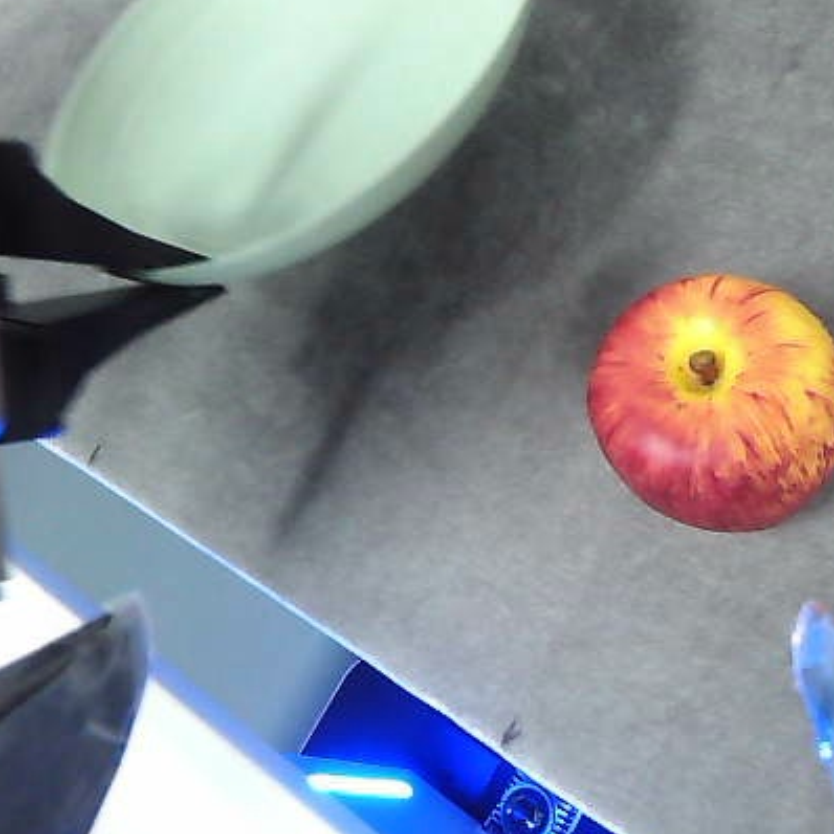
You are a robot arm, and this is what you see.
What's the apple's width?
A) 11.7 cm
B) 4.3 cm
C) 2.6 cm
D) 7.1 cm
D
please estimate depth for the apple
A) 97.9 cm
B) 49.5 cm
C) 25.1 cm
C
